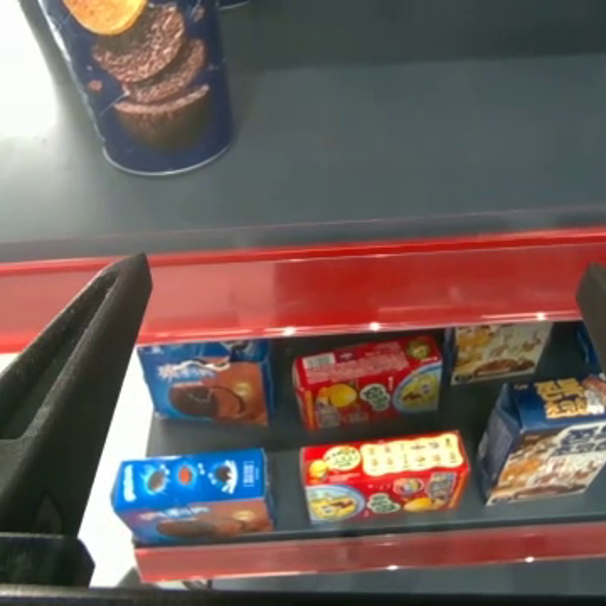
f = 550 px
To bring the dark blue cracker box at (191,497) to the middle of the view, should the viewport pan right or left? left
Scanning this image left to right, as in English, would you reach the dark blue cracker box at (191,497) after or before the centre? before
